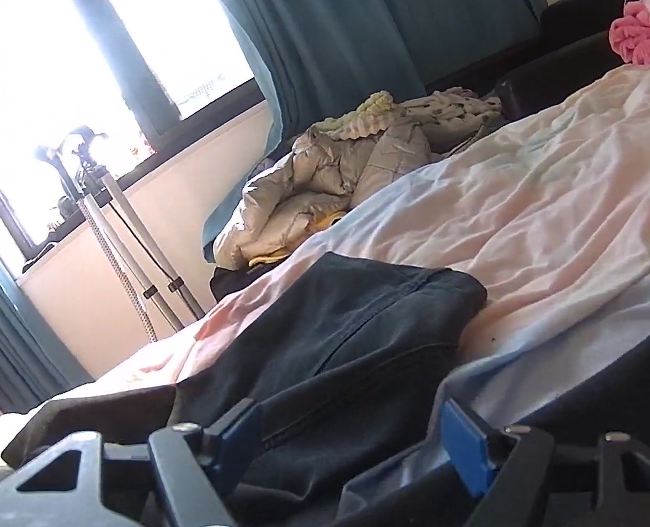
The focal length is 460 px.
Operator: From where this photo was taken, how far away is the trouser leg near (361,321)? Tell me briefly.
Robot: Its depth is about 289mm.
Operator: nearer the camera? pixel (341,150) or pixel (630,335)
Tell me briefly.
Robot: Pixel (630,335) sits closer.
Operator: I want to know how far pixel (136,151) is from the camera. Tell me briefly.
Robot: 1608mm or so.
